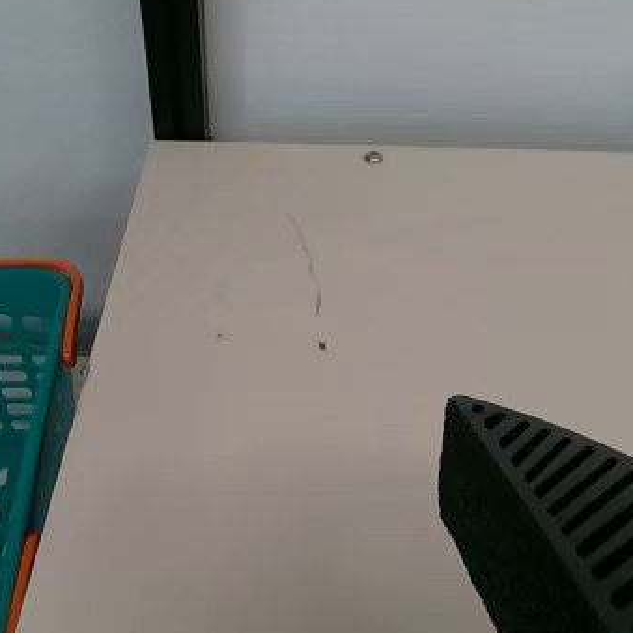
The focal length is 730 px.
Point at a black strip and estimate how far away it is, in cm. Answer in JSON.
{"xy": [176, 21], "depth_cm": 49.0}
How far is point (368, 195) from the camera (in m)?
0.506
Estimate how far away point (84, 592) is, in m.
0.311
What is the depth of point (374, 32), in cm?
52.8
